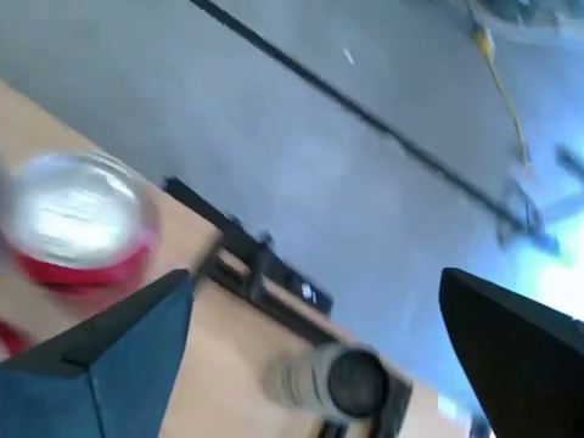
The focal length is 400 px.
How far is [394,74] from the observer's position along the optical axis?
71.37 inches

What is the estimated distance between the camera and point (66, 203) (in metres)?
0.160

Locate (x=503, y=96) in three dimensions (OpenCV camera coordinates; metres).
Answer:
(1.097, -0.635, 2.071)

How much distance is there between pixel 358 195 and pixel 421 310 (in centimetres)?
48.8

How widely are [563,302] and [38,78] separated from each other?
2232mm

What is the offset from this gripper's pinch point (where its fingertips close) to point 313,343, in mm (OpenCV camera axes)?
(16, 123, 341)

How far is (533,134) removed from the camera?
2.038m

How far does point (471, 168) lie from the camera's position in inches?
70.74

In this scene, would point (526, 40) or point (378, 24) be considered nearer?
point (378, 24)

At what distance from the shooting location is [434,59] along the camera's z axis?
195.3 centimetres

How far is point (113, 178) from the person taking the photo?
0.170 metres

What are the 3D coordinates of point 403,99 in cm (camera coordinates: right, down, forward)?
(49.7, -53.5, 177.8)

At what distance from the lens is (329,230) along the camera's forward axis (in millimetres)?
1430

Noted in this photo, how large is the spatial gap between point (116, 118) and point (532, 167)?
1884 millimetres

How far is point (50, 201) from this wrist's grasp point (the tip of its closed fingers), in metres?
0.120

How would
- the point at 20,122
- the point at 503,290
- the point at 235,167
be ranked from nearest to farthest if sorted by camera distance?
1. the point at 503,290
2. the point at 20,122
3. the point at 235,167

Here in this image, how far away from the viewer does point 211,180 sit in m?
1.320

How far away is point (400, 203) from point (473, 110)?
0.736m

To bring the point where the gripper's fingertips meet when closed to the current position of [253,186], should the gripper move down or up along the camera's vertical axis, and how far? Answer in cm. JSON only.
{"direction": "up", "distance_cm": 13.0}

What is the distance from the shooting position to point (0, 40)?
1.215 m

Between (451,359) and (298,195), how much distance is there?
81.8cm

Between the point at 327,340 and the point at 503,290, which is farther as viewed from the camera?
the point at 327,340

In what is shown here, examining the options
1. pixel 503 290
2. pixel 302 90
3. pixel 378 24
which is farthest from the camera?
pixel 378 24

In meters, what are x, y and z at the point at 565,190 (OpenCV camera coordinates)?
(1.365, -0.143, 1.996)

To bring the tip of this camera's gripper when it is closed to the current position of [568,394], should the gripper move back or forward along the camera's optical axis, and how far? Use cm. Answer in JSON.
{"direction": "back", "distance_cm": 4.3}

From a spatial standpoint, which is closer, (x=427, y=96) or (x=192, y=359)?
(x=192, y=359)

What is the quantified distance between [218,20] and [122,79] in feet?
1.615
